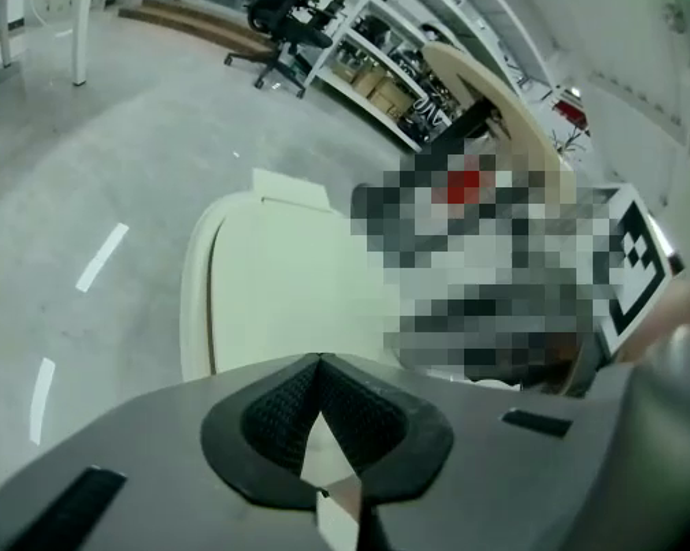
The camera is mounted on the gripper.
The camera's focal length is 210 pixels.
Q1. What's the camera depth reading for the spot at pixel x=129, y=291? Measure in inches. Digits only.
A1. 13.2

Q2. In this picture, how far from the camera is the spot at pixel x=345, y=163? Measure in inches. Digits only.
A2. 46.1

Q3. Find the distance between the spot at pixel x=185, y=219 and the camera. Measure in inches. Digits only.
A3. 18.9

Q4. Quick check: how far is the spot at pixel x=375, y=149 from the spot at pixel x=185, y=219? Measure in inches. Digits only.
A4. 64.6

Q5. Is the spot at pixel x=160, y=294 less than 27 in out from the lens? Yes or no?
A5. Yes

